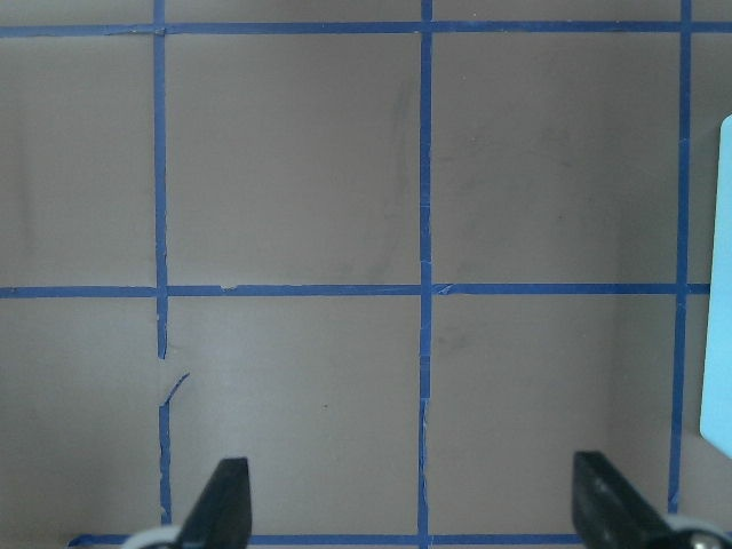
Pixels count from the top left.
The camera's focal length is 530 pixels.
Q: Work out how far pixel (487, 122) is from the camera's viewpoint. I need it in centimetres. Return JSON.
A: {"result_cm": 48.6}
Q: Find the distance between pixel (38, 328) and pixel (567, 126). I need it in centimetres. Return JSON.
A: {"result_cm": 53.0}
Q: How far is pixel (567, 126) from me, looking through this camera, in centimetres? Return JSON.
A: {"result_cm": 48.6}
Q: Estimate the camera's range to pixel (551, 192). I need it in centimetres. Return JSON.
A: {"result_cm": 49.0}
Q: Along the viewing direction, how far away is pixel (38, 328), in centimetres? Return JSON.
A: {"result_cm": 49.8}
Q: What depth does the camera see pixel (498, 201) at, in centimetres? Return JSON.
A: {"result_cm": 49.1}
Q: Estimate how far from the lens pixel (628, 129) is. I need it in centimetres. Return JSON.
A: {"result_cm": 48.6}
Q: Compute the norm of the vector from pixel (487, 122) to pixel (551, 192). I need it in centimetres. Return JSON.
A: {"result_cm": 8.8}
